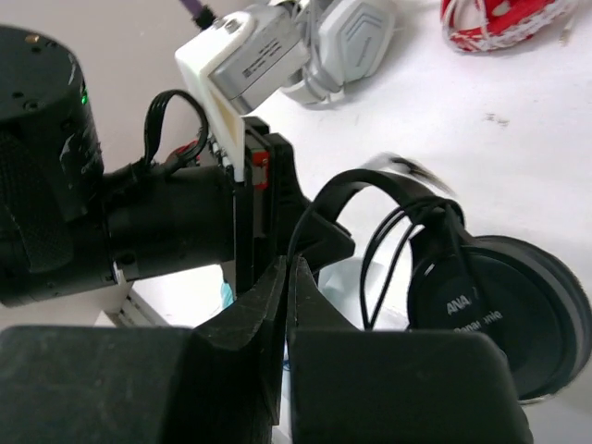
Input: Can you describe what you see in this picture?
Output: A black robot arm with a white-mounted camera device reaches in from the left near black headphones, with a grey and white headset and a red and white item farther back on a white surface, and my dark gripper at the bottom edge.
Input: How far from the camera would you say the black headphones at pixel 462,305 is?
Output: Approximately 14.9 cm.
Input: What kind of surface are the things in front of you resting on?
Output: A white surface
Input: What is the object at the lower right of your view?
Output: It is a pair of black headphones with a cable.
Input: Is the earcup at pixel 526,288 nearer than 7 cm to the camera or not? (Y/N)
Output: N.
